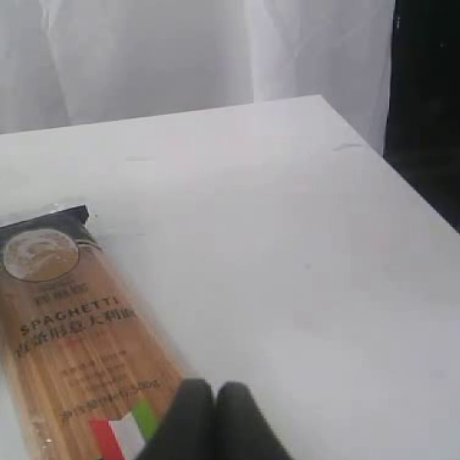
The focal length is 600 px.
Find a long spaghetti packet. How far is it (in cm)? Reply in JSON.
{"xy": [94, 380], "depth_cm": 32.0}
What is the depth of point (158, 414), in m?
0.300
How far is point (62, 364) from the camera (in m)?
0.331
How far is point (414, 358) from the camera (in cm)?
35.7
